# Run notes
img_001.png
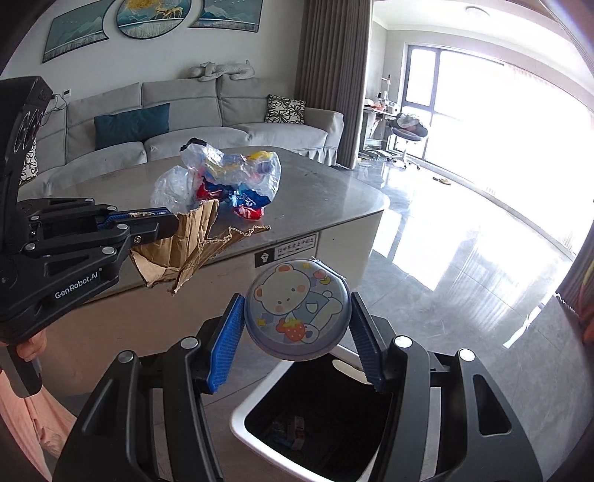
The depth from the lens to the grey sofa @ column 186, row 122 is 157.9 centimetres.
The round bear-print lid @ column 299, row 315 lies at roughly 10.5 centimetres from the camera.
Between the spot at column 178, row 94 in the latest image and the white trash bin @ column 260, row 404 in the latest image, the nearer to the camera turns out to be the white trash bin @ column 260, row 404 in the latest image.
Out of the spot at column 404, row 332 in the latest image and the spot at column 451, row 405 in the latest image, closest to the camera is the spot at column 451, row 405 in the latest image.
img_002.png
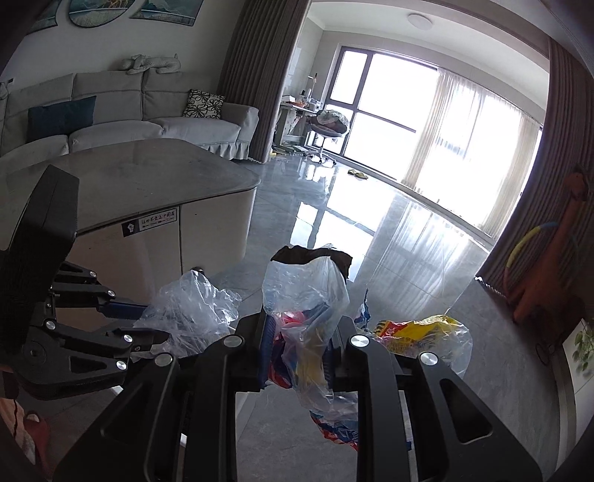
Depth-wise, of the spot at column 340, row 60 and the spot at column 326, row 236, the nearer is the spot at column 326, row 236.
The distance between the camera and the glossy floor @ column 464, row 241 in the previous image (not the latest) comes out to 129.3 centimetres.
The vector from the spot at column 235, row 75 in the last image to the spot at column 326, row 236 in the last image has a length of 219.0 centimetres.
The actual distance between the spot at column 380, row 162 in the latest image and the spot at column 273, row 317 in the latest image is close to 381.8 centimetres.
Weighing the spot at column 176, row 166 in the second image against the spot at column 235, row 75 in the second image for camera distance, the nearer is the spot at column 176, row 166 in the second image.
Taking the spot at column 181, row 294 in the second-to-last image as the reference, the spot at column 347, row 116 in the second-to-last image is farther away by 170.0 centimetres.
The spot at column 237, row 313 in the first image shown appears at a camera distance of 10.4 centimetres.
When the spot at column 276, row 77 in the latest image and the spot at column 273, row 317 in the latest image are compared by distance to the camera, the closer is the spot at column 273, row 317 in the latest image.
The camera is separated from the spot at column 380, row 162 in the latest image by 339.0 centimetres.
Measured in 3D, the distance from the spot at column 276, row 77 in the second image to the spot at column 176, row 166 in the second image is 193.8 centimetres.
